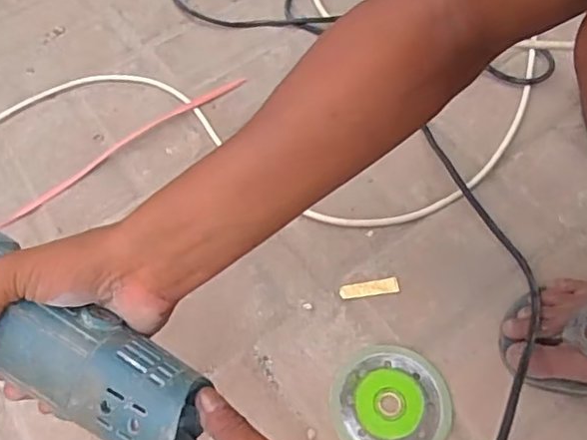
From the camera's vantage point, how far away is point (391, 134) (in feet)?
1.215

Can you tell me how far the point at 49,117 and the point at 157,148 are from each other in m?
0.162

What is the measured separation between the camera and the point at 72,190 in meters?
0.677

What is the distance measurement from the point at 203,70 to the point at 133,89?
0.307 feet

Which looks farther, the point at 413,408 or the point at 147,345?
the point at 413,408

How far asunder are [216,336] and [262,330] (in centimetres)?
4.5

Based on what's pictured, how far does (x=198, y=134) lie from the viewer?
713 mm

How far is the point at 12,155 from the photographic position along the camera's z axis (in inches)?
28.11

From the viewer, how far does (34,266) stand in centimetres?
32.4

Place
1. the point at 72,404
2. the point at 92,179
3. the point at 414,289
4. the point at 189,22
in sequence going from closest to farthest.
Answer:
the point at 72,404, the point at 414,289, the point at 92,179, the point at 189,22

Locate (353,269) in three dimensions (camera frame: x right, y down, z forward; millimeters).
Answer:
(61, 50, 614)

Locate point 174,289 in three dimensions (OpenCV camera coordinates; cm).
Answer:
(-7.0, 4.0, 34.9)

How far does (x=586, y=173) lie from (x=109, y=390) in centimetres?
56.3

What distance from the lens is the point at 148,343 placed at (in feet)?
1.130

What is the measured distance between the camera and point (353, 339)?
57.3 cm

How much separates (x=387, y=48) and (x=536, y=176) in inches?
15.08

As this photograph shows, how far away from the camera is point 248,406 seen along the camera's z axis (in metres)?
0.552

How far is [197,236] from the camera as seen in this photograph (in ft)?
1.121

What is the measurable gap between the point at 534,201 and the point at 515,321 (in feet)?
0.503

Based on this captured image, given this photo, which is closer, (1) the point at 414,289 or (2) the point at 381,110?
(2) the point at 381,110

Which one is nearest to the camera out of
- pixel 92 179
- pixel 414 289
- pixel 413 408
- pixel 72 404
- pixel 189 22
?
pixel 72 404

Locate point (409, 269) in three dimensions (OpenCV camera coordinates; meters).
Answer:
(0.116, 0.049, 0.606)

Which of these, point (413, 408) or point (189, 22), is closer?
point (413, 408)
